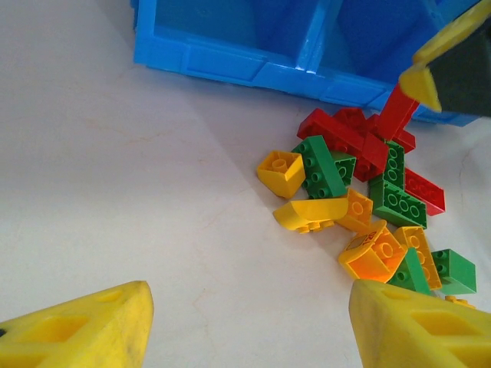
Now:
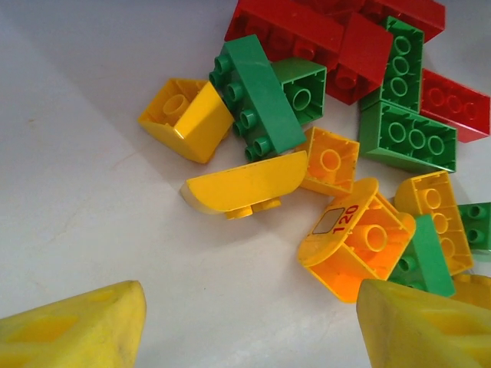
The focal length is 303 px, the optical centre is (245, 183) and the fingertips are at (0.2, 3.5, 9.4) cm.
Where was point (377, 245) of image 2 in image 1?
[388, 254]
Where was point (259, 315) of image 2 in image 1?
[315, 295]
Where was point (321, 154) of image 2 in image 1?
[352, 203]
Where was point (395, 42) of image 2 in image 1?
[389, 151]
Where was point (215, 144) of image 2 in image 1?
[296, 189]
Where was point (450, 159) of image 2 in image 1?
[423, 221]
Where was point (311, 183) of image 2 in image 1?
[348, 220]
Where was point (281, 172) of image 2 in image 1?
[336, 206]
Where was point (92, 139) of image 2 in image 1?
[229, 175]
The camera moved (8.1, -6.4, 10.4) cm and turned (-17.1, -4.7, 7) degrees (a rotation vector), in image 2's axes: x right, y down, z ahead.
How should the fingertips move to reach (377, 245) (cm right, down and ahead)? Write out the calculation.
Same point in image 1: (388, 254)
Lens distortion: small
Corrected for the turn = (388, 254) rotated by (17.1, 4.7, -7) degrees = (419, 144)
Disparity in y = 144 - 245 = -101 px
Pixels from centre = 144 - 183 = -39 px
Depth = (focal length * move down - pixels from centre * move ahead) / disparity = (303 * (-6.4) - (-39) * 10.4) / (-101) = (-1939.2 - (-405.6)) / (-101) = -1533.6 / (-101) = 15.2 cm
Right of the camera = (x - centre x) * depth / focal length = (377 - 245) * 15.2 / 303 = 6.6 cm
Down from the camera = (y - centre y) * depth / focal length = (245 - 183) * 15.2 / 303 = 3.1 cm
From the fingertips = (right, down, depth) - fingertips = (6.6, 3.1, 15.2) - (0.2, 3.5, 9.4) = (6.4, -0.4, 5.8) cm
Would closing now pinch that exact spot? no
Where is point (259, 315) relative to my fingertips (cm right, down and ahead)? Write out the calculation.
Same point in image 1: (315, 295)
Lens distortion: small
Corrected for the turn = (315, 295) rotated by (17.1, 4.7, -7) degrees = (344, 191)
Disparity in y = 191 - 315 = -124 px
Pixels from centre = 191 - 183 = 8 px
Depth = (focal length * move down - pixels from centre * move ahead) / disparity = (303 * (-6.4) - 8 * 10.4) / (-124) = (-1939.2 - 83.2) / (-124) = -2022.4 / (-124) = 16.3 cm
Right of the camera = (x - centre x) * depth / focal length = (259 - 245) * 16.3 / 303 = 0.8 cm
Down from the camera = (y - centre y) * depth / focal length = (315 - 183) * 16.3 / 303 = 7.1 cm
From the fingertips = (right, down, depth) - fingertips = (0.8, 7.1, 16.3) - (0.2, 3.5, 9.4) = (0.6, 3.6, 6.9) cm
Would closing now pinch that exact spot? no
